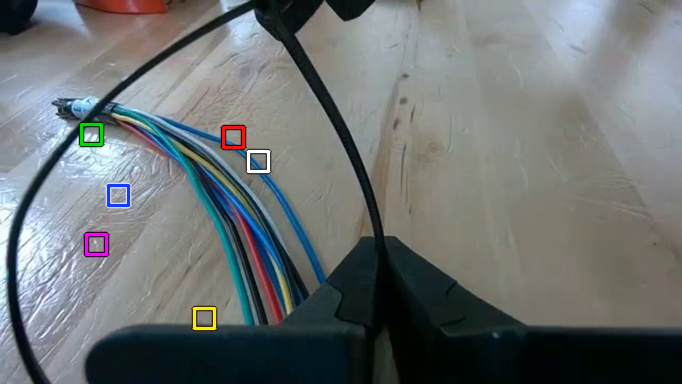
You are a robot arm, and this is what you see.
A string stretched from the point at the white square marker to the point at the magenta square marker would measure 0.084 meters.
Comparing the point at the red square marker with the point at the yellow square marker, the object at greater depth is the point at the red square marker.
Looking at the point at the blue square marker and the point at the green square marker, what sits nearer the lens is the point at the blue square marker.
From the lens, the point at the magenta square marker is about 0.152 meters away.
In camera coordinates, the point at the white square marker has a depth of 0.188 meters.
